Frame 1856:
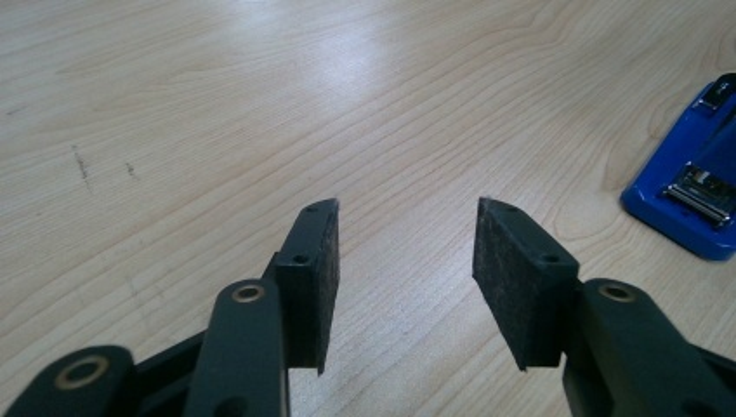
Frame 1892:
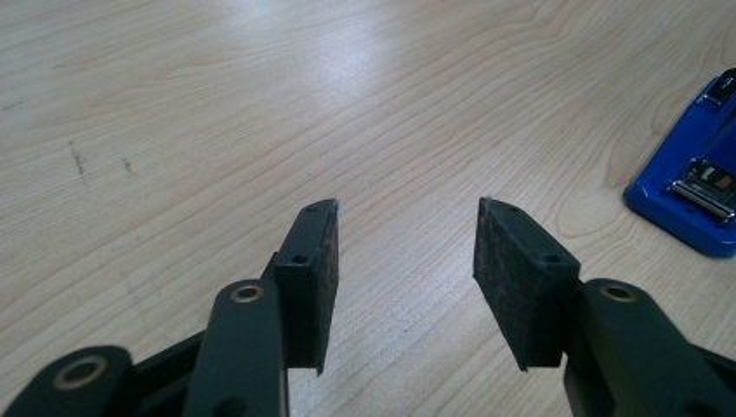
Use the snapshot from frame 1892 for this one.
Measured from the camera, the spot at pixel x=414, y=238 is 174 mm away.
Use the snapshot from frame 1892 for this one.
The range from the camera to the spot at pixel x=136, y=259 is 167 mm.
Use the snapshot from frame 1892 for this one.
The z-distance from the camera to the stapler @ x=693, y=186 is 170 mm.
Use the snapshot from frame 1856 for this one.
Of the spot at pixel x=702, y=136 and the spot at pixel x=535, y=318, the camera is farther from the spot at pixel x=702, y=136.
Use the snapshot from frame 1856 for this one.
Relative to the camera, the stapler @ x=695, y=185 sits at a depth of 174 mm.
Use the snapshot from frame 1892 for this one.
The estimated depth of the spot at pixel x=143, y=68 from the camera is 247 mm.
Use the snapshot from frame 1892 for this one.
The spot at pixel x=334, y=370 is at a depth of 141 mm.
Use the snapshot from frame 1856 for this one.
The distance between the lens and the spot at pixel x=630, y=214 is 184 mm.
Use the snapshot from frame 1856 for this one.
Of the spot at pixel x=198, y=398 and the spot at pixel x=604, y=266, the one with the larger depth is the spot at pixel x=604, y=266.
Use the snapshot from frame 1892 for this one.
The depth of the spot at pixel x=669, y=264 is 165 mm.
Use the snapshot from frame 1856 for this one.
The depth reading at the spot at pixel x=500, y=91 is 240 mm.
